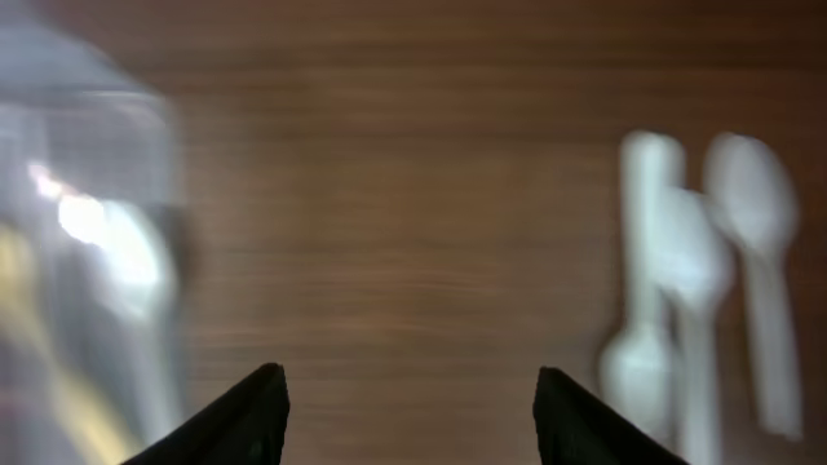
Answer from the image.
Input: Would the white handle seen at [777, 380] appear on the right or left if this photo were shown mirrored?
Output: Left.
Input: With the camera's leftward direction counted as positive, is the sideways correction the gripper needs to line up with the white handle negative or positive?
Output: Negative.
